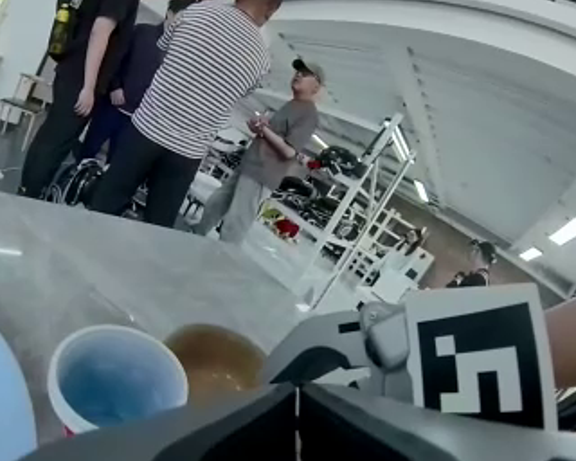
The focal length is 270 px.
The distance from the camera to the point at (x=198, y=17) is 34.7 inches.
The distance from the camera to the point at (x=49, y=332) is 7.5 inches.
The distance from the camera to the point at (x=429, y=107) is 116.5 inches.
